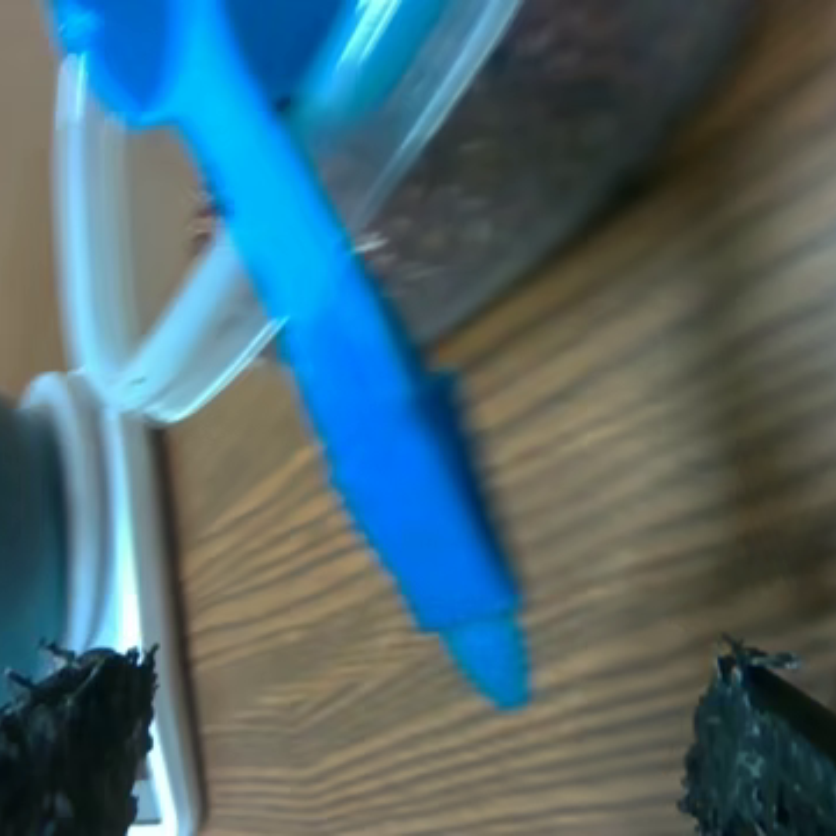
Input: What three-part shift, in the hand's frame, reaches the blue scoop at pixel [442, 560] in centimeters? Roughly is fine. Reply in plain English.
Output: The three-part move needed to put the fingertips on the blue scoop at pixel [442, 560] is 0 centimeters to the right, 2 centimeters up and 0 centimeters back.
